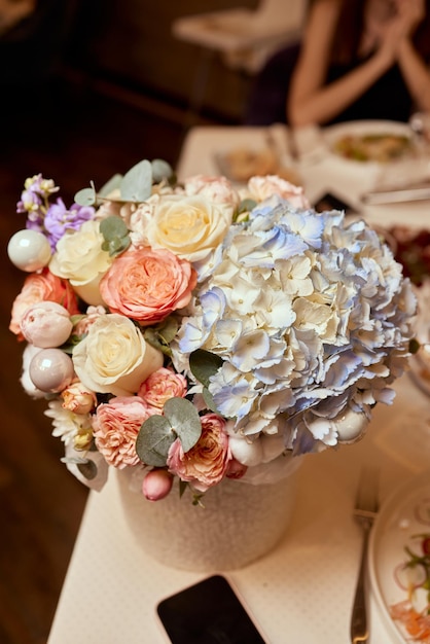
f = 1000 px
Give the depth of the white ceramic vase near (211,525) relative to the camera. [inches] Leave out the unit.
38.1
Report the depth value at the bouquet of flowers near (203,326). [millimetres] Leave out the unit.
843
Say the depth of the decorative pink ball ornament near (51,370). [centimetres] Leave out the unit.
87.0
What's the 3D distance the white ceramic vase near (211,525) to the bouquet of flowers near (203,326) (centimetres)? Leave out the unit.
22.9
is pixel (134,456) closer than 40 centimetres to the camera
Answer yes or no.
no
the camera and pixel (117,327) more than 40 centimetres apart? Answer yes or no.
yes
